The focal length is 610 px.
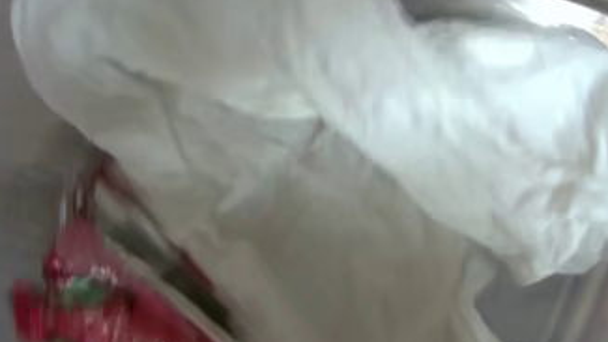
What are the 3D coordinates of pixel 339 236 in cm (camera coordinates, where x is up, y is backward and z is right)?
(-1.5, -13.7, 0.8)

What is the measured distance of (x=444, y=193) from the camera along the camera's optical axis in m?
0.13

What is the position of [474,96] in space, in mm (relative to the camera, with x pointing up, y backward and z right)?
(16, -129, 37)

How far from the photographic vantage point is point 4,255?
181 mm

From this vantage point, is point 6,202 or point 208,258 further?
point 6,202

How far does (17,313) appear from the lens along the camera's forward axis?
0.530 feet

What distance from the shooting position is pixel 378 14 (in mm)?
128

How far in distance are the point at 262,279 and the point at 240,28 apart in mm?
55

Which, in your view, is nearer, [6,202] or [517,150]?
[517,150]

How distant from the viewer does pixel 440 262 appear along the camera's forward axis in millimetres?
136

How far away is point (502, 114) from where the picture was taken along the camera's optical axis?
13.0cm

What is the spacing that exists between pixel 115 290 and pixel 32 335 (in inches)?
1.00

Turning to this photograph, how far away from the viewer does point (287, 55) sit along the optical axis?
0.13 m

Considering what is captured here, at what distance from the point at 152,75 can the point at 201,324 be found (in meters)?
0.06

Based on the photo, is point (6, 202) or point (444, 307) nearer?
point (444, 307)

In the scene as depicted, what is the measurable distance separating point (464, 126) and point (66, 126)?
0.344 feet

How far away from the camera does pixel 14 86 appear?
0.553ft

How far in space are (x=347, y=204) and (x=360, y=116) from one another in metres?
0.02

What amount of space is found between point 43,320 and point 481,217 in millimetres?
109

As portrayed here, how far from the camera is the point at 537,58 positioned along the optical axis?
5.15 inches

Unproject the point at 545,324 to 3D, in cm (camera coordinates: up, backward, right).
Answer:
(-4.6, -17.2, 7.2)
